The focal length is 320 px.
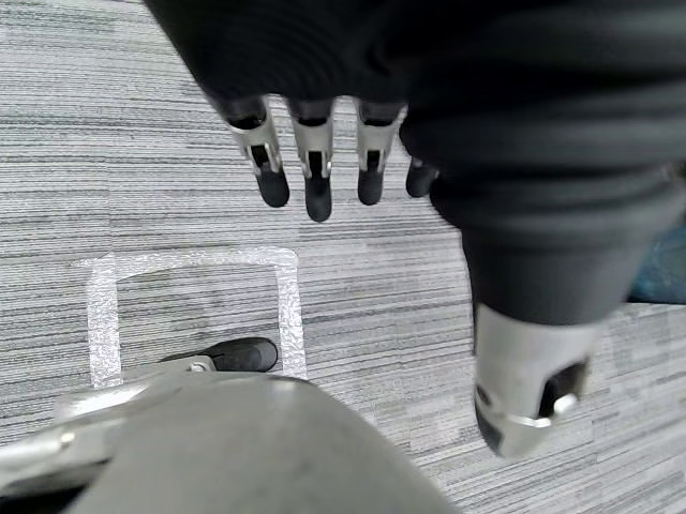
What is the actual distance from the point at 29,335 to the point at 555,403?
0.65 meters

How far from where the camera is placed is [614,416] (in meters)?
0.77

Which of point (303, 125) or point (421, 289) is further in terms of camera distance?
point (421, 289)

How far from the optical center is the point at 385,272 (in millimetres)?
622

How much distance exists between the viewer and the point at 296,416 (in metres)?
0.11

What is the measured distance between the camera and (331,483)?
81 millimetres

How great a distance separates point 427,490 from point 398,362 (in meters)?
0.54

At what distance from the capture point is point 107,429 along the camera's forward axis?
0.11m

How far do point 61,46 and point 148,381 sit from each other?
0.61m

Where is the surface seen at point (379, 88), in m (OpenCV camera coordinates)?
(0.005, -0.036, 0.065)

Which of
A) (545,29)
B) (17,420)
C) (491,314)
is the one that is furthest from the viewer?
(17,420)

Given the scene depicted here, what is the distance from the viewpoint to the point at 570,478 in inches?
27.99

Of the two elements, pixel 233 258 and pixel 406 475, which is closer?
pixel 406 475

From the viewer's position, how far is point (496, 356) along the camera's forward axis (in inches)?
2.82

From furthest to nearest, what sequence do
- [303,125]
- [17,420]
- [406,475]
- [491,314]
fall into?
[17,420] → [303,125] → [406,475] → [491,314]

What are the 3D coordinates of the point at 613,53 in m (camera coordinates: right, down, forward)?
(0.032, -0.026, 0.039)

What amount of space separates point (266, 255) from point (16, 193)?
371 mm

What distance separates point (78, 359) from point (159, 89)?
0.44 meters

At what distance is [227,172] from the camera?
558 millimetres

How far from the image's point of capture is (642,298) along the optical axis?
0.72 meters

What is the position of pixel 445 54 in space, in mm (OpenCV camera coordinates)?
(14, -31, 48)

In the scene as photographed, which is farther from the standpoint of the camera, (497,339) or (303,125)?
(303,125)

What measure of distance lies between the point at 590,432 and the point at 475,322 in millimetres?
917
